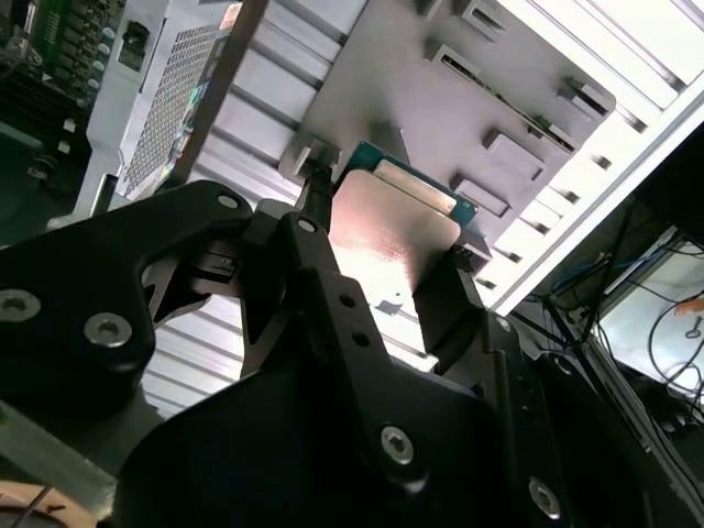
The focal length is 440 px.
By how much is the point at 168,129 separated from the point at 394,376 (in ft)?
0.921

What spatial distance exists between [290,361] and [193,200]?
0.046 meters

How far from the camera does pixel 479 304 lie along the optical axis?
128 millimetres

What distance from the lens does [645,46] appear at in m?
0.343

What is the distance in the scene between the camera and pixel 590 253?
1420mm

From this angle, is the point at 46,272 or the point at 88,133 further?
the point at 88,133

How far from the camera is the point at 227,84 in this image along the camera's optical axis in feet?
1.132

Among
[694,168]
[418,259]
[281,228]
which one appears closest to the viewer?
[281,228]

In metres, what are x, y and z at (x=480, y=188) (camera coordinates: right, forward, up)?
(0.117, 0.392, 0.066)

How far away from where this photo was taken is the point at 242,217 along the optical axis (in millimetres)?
104

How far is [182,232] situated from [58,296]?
0.096ft

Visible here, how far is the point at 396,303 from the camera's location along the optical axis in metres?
0.156

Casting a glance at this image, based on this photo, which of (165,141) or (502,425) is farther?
(165,141)

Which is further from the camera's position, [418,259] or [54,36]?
[54,36]

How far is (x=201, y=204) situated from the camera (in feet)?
0.329

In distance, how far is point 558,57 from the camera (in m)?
0.342

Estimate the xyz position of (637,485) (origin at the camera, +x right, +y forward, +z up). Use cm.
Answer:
(5.5, 8.3, -4.3)

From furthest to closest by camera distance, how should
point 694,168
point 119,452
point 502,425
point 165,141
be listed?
point 694,168 → point 165,141 → point 502,425 → point 119,452

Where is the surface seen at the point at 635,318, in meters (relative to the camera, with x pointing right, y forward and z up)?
(0.919, 1.394, -0.182)

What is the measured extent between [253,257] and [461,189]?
0.316 metres

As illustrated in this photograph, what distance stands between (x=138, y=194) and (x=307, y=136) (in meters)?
0.146

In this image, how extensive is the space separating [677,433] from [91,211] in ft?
7.460

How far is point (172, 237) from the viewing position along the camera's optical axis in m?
0.087
